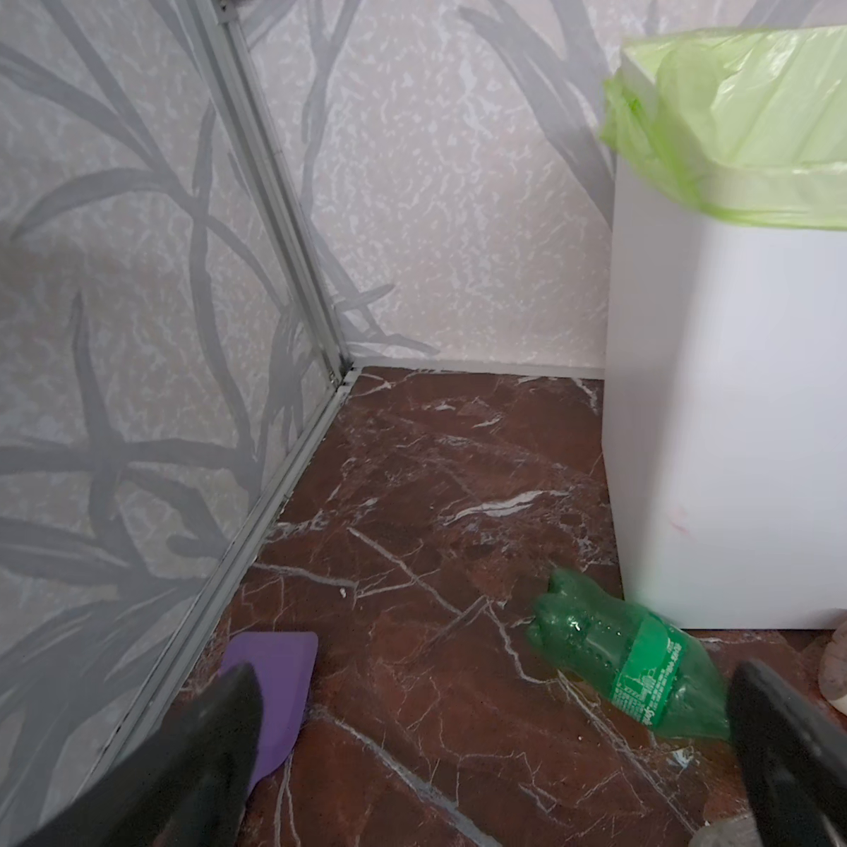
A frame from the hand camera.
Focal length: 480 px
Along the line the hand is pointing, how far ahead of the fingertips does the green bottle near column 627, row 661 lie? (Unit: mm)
Still 143mm.
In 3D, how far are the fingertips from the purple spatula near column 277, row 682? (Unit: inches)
Close to 12.7in.
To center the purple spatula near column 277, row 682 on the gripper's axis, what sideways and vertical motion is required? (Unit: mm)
Go 155mm left and 225mm down.
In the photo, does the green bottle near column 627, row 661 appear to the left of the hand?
no
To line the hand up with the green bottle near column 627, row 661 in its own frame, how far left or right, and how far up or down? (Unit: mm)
The gripper should go 86mm right and 173mm down.
